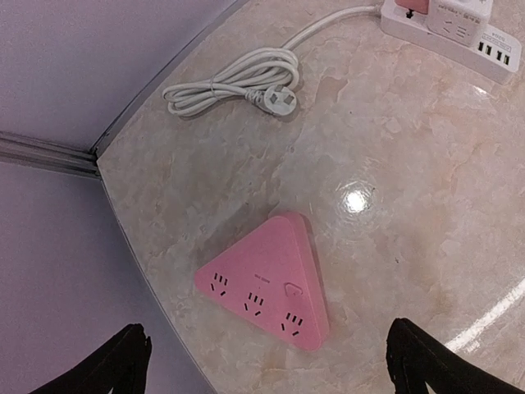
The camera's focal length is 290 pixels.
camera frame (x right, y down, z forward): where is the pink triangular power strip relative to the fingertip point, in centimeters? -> [-0.1, 2.5, 16.8]
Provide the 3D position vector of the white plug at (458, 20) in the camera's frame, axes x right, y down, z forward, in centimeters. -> [17.3, -15.7, 18.2]
